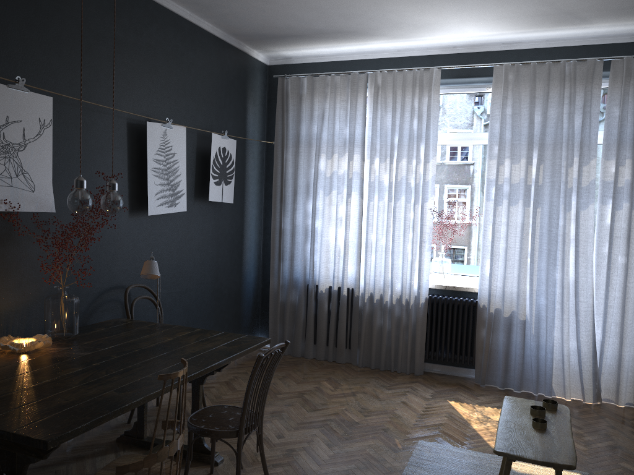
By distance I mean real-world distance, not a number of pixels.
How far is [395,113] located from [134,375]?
3478mm

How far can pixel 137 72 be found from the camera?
385 cm

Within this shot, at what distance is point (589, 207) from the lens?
4455mm

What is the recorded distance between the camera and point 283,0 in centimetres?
401

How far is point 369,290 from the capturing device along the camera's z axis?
5.19 m

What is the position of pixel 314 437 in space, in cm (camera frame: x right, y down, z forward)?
(-2, 125, 359)

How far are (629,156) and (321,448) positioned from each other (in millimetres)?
3276

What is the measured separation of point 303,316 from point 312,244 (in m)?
0.74

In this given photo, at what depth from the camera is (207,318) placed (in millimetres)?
4894

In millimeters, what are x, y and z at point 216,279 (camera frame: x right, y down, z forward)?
(-914, 306, 4990)

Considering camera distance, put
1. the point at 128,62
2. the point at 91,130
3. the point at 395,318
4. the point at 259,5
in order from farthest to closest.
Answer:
the point at 395,318 > the point at 259,5 > the point at 128,62 > the point at 91,130

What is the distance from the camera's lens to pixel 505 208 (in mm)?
4715

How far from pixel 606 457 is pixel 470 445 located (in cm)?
83

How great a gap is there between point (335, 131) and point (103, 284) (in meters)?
2.65

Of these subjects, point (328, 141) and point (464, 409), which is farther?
point (328, 141)

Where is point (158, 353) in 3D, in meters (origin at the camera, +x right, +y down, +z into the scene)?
(-0.81, 0.55, 2.82)

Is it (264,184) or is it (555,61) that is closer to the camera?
(555,61)

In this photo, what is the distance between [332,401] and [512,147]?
2579 millimetres

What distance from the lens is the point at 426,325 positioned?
16.9 feet

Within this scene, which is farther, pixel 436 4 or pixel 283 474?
pixel 436 4

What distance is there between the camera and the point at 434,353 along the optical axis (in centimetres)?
506

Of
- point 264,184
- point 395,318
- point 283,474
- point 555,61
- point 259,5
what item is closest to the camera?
point 283,474

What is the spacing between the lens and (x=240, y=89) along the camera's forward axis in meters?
5.18
